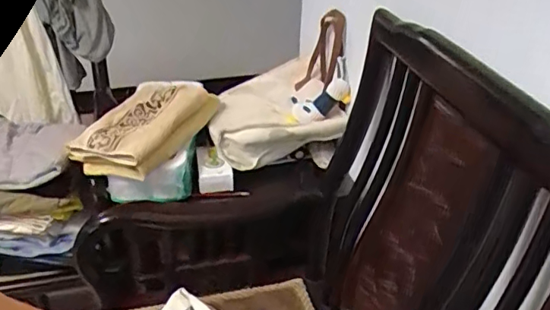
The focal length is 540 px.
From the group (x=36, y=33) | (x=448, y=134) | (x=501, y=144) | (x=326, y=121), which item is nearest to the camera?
(x=501, y=144)

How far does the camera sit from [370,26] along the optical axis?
1079 millimetres

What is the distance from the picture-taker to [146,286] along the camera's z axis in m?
1.33

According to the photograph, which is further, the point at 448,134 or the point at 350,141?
the point at 350,141

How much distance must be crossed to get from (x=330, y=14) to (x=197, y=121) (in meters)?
0.42

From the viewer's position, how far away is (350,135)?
1.27 metres

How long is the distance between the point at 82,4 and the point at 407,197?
1161 mm

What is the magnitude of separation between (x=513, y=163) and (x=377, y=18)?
0.45 meters

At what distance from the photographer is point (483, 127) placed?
0.73 meters

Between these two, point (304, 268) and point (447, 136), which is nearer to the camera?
point (447, 136)

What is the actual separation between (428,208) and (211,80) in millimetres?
1523

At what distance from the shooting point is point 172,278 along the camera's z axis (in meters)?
1.30

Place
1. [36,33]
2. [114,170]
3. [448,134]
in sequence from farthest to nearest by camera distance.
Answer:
[36,33], [114,170], [448,134]

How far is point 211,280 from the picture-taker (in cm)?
135.3

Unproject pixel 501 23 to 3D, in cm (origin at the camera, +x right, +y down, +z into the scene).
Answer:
(29.9, -17.5, 70.9)

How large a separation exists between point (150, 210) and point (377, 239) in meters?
0.52

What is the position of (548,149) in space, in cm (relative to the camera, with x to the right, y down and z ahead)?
(32.5, -0.7, 63.6)

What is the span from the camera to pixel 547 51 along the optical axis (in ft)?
2.25

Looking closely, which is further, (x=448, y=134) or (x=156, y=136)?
(x=156, y=136)

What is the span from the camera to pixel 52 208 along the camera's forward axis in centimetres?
124.4

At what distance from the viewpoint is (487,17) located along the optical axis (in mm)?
731

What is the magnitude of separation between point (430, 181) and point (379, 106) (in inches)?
10.33

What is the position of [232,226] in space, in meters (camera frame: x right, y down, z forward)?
(-0.101, 0.168, 1.263)
